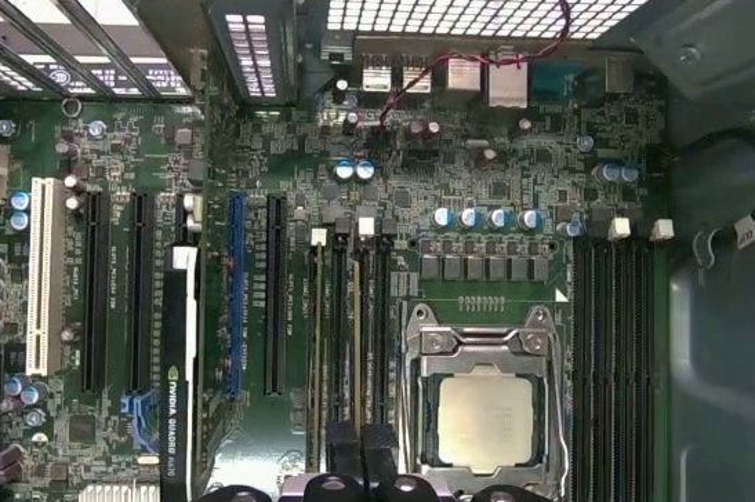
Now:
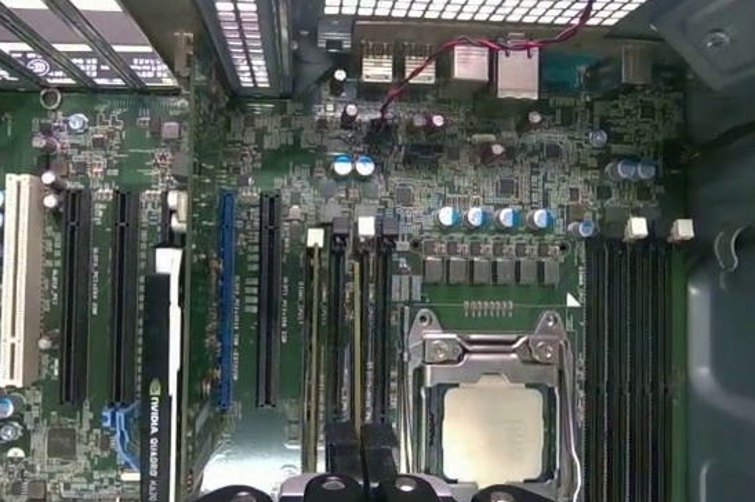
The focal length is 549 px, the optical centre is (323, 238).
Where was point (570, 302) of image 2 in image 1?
[559, 298]
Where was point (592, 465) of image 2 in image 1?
[579, 451]
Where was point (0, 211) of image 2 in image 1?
[26, 212]
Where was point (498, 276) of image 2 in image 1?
[491, 273]
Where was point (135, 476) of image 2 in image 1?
[152, 459]
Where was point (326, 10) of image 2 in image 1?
[329, 26]
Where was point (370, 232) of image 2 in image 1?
[370, 232]
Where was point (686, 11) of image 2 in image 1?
[661, 27]
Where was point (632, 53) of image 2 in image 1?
[615, 64]
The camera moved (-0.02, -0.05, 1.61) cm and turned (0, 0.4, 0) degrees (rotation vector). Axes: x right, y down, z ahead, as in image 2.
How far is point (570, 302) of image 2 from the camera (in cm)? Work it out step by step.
Match in image 1: (559, 298)
Lens distortion: small
With the camera's turn undone = (559, 298) rotated by (0, -0.4, 0) degrees = (554, 298)
Disparity in x = 554 - 570 = -16 px
Pixels from centre = 554 - 323 = 231 px
Depth = (focal length × move right - pixels from centre × move ahead) / disparity = (549 × (-0.02) - 231 × 1.61) / (-16) = (-10.98 - 371.91) / (-16) = -382.89 / (-16) = 23.9 cm
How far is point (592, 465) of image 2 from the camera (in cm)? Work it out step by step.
Match in image 1: (579, 451)
Lens distortion: small
With the camera's turn undone = (579, 451) rotated by (0, -0.4, 0) degrees = (574, 450)
Disparity in x = 574 - 592 = -18 px
Pixels from centre = 574 - 323 = 251 px
Depth = (focal length × move right - pixels from centre × move ahead) / disparity = (549 × (-0.02) - 251 × 1.61) / (-18) = (-10.98 - 404.11) / (-18) = -415.09 / (-18) = 23.1 cm
